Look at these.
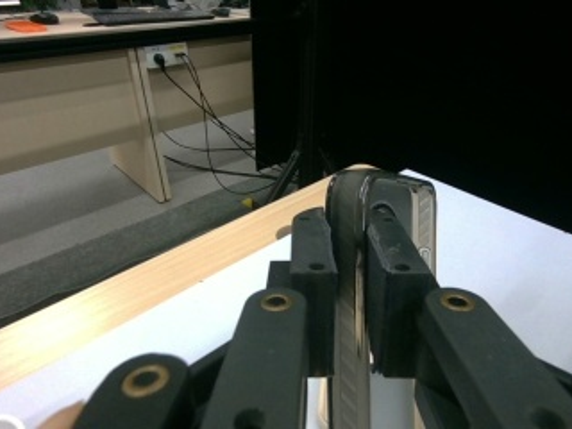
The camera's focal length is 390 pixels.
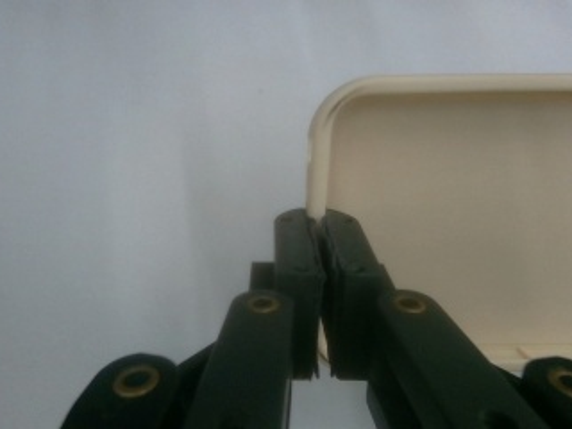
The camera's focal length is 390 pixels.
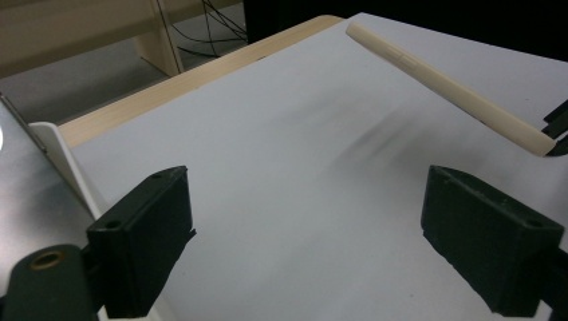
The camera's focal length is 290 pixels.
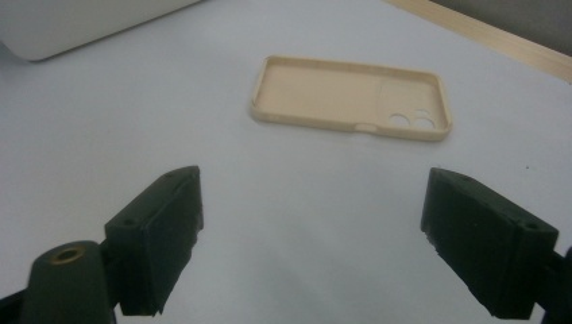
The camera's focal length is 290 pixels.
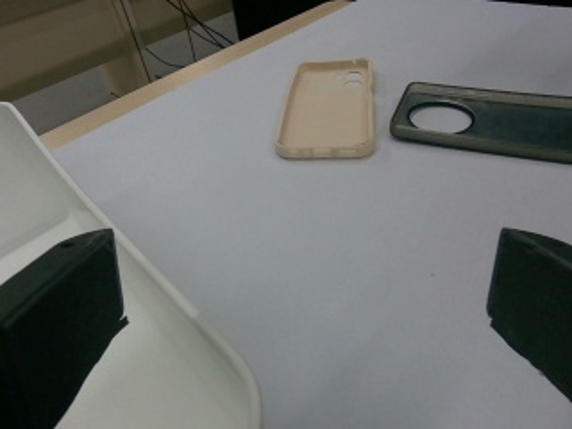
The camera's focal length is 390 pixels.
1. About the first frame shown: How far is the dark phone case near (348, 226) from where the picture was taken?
0.3 feet
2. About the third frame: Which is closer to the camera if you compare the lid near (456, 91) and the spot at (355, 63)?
the lid near (456, 91)
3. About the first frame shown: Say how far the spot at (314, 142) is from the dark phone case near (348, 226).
4.8 feet
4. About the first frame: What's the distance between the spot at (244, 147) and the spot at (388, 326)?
7.5 feet
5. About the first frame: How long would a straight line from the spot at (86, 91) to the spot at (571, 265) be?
5.1 feet
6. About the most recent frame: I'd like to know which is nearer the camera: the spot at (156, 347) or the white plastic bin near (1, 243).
the spot at (156, 347)
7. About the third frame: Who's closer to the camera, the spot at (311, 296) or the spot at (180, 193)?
the spot at (180, 193)
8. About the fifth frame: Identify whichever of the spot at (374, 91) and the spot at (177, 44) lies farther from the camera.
the spot at (177, 44)
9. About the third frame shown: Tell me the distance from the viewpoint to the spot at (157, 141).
1.1 feet
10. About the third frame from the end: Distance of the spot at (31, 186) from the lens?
0.7 feet
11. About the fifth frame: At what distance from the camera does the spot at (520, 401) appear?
0.6 feet
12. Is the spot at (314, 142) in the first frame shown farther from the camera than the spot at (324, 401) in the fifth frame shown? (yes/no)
yes
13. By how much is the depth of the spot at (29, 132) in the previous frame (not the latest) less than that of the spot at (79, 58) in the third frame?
6.1 feet
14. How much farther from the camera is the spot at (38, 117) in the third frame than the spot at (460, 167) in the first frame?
1.6 feet
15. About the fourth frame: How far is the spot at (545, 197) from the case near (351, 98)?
0.5 feet
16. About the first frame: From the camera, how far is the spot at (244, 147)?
7.6 feet
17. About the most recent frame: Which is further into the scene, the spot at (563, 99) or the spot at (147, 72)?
the spot at (147, 72)
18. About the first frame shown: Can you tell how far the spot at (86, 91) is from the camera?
4.7 feet
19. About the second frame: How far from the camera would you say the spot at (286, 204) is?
0.6 feet
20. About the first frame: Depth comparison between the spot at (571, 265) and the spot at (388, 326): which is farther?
the spot at (571, 265)
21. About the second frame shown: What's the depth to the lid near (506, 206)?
0.3 feet
